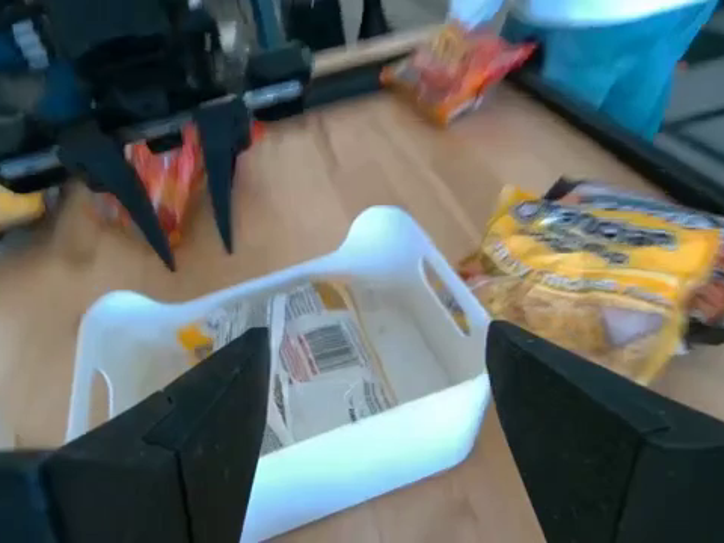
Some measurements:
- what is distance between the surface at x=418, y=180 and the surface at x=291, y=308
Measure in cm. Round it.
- Approximately 20 centimetres
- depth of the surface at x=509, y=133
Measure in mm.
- Approximately 510 millimetres
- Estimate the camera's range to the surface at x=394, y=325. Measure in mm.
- Approximately 330 millimetres
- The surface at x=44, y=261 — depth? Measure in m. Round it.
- Approximately 0.45 metres
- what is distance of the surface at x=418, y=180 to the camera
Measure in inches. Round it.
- Approximately 18 inches
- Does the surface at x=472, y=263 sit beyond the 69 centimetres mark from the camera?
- No
